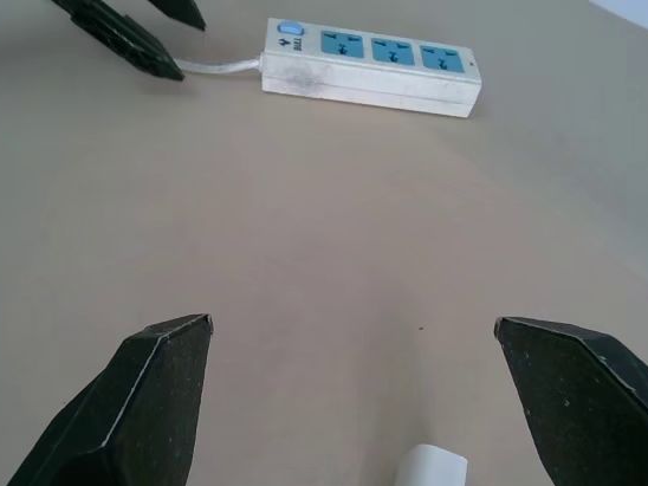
the power strip, width
Roughly is fine. Roughly 0.06 meters.
Longest side of the power strip — how long? Roughly is fine. Roughly 0.18 meters.
Using depth, how far is the blue switch at [285, 26] from the power strip at [309, 59]? Roughly is fine. Roughly 0.04 meters.
